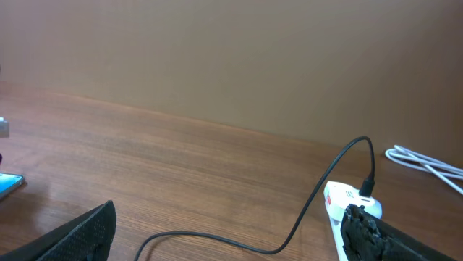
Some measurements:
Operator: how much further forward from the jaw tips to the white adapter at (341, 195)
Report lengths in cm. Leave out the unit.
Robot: 19.2
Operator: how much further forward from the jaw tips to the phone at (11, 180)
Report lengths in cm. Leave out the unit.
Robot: 19.8
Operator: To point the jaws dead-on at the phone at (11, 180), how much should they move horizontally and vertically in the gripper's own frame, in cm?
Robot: left 31.2, down 13.3
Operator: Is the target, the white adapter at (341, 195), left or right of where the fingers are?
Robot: right
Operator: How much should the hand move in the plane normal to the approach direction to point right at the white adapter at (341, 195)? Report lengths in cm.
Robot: right 15.8, down 15.0
